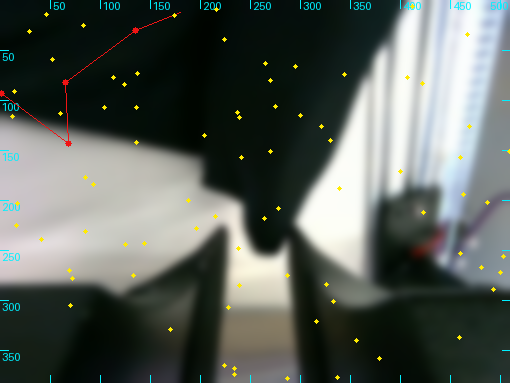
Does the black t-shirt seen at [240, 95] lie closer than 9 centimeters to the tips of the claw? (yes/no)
yes

